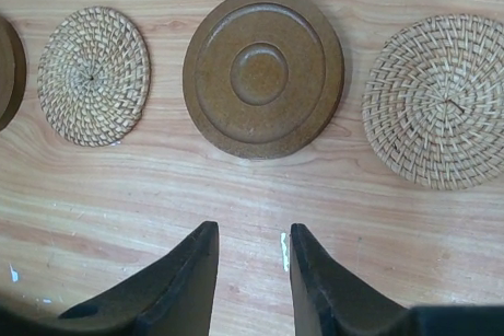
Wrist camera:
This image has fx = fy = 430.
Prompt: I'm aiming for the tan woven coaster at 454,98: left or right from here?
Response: right

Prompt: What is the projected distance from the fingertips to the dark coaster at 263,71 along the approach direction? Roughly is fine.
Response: 6 inches

